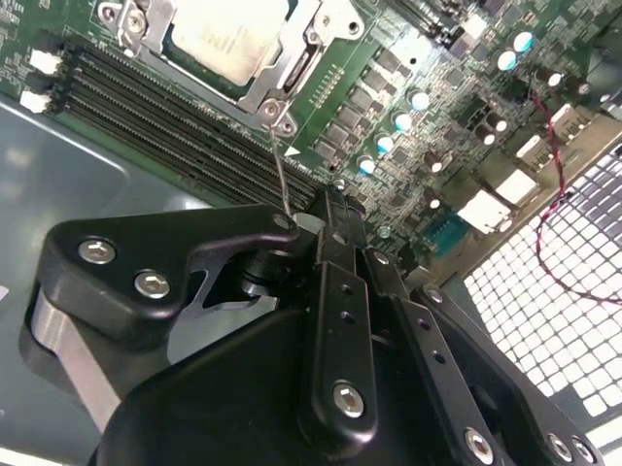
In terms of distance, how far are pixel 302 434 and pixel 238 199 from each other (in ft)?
0.56

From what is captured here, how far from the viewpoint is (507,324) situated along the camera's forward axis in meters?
0.17

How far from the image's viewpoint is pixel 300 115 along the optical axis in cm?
19.4

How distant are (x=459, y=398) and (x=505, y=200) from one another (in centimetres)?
14.3

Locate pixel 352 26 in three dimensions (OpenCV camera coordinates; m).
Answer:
(0.020, -0.093, 0.174)

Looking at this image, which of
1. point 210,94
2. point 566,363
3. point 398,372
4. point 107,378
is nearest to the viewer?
point 107,378

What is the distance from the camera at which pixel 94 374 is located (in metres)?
0.06

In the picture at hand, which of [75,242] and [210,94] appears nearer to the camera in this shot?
[75,242]

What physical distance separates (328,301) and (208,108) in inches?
5.66

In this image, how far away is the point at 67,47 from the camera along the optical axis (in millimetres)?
165

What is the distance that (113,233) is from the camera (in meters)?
0.08

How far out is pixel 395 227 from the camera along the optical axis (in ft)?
0.76

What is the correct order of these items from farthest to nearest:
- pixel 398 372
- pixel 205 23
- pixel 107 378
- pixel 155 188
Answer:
pixel 155 188 > pixel 205 23 > pixel 398 372 > pixel 107 378

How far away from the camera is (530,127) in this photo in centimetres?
19.0

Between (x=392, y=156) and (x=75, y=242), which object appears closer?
(x=75, y=242)

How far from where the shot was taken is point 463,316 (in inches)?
4.40

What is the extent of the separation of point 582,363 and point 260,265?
4.70 inches

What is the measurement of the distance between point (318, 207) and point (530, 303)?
0.329 feet

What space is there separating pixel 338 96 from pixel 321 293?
5.16 inches

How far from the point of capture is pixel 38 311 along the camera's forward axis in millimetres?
71

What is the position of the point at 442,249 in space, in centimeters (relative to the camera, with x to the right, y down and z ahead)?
(7.8, 1.1, 22.6)

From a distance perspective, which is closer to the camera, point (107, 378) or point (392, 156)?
point (107, 378)

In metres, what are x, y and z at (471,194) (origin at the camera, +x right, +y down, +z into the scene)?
(0.081, -0.018, 0.191)
